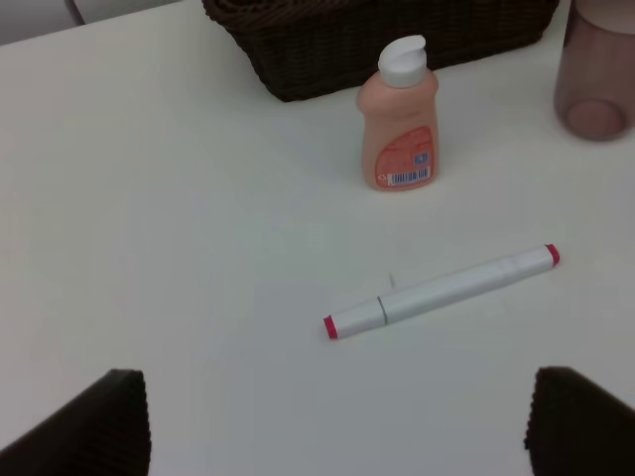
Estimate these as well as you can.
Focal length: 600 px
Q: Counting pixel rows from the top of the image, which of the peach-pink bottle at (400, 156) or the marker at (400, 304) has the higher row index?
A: the marker
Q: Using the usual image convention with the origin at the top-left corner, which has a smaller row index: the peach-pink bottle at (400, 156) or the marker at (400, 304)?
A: the peach-pink bottle
